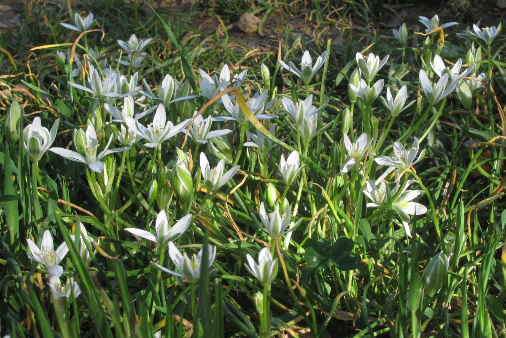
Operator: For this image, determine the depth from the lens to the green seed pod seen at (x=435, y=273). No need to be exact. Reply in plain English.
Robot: The distance from the camera to the green seed pod seen at (x=435, y=273) is 0.33 meters.
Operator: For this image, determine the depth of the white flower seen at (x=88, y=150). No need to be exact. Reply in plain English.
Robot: The distance from the camera to the white flower seen at (x=88, y=150) is 0.38 meters.
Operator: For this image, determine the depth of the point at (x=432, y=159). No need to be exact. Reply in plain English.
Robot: The distance from the camera to the point at (x=432, y=159) is 0.50 meters.
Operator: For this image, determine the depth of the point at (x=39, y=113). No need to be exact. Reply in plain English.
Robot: The distance from the camera to the point at (x=39, y=113) is 0.53 meters.
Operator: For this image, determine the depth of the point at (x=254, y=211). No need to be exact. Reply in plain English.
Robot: The distance from the camera to the point at (x=254, y=211) is 0.43 meters.
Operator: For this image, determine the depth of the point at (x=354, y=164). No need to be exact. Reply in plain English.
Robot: The distance from the camera to the point at (x=354, y=164) is 0.39 meters.
